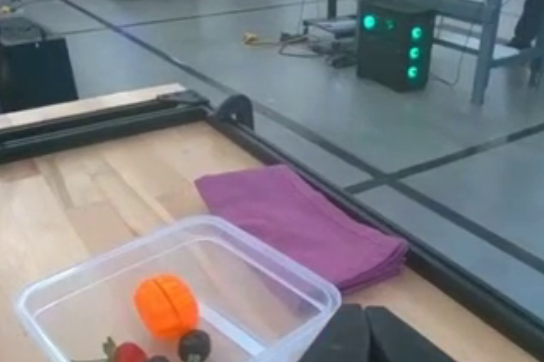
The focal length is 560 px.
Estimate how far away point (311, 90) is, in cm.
354.4
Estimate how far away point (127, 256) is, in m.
0.423
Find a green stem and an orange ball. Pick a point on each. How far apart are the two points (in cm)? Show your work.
Green stem: pixel (108, 355), depth ≈ 39.7 cm
Orange ball: pixel (165, 302), depth ≈ 40.9 cm
Offset across the image ≈ 5.3 cm
Depth offset = 40.9 - 39.7 = 1.2 cm
Straight-line distance = √(offset across the image² + depth offset²) = √(5.3² + 1.2²) = 5.4 cm
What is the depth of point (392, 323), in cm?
9.5
